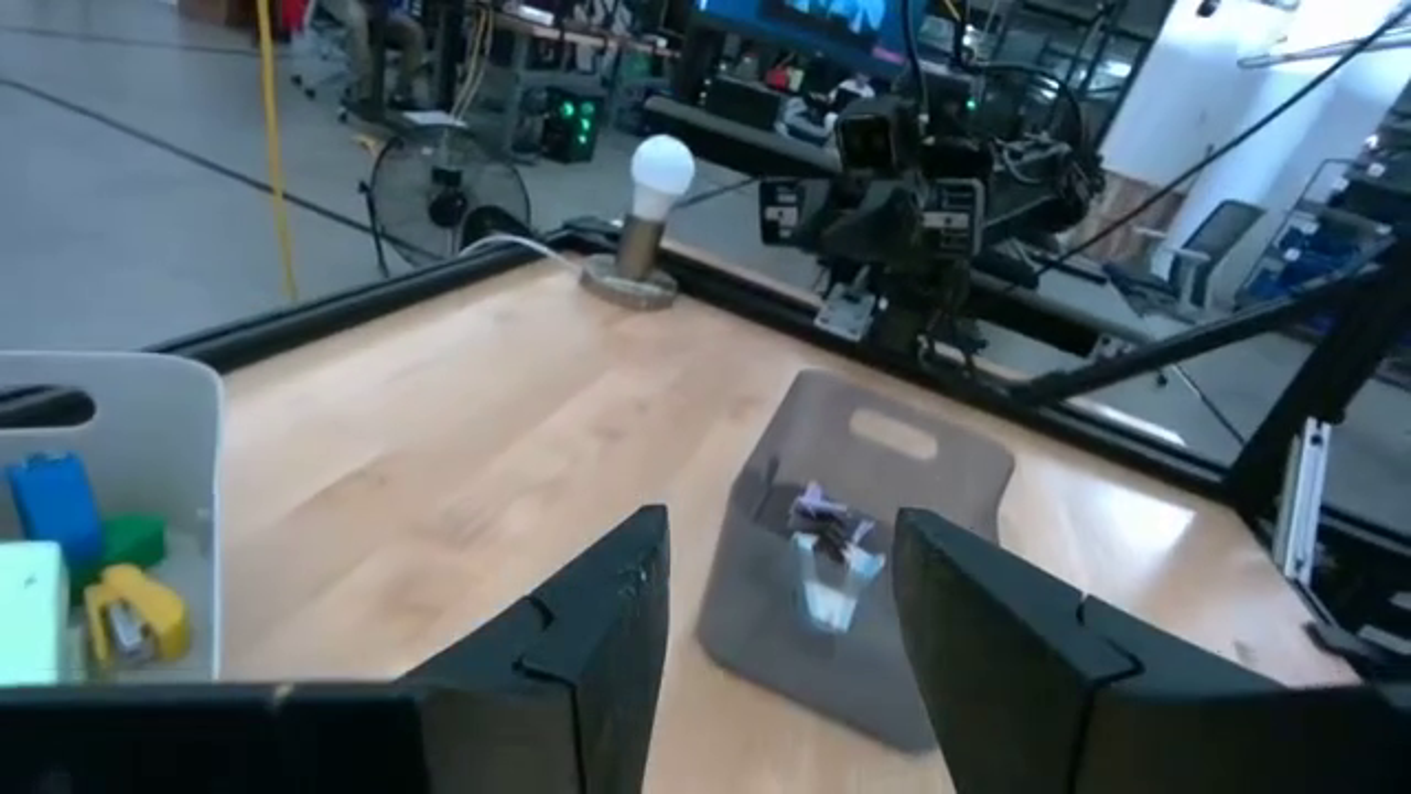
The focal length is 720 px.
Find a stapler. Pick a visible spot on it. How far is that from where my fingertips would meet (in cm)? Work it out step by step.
Where the fingertips would meet: pixel (777, 529), depth ≈ 11.0 cm
Stapler: pixel (135, 607), depth ≈ 24.6 cm
Forward = object depth − fingertip depth = 24.6 − 11.0 = 13.6 cm
Right of the fingertips ≈ -21.1 cm
Down from the fingertips ≈ 5.2 cm
Total distance = √(forward² + right² + down²) = √(13.6² + (-21.1)² + 5.2²) = 25.6 cm
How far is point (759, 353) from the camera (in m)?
0.673
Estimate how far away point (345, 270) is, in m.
2.573
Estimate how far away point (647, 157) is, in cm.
65.4
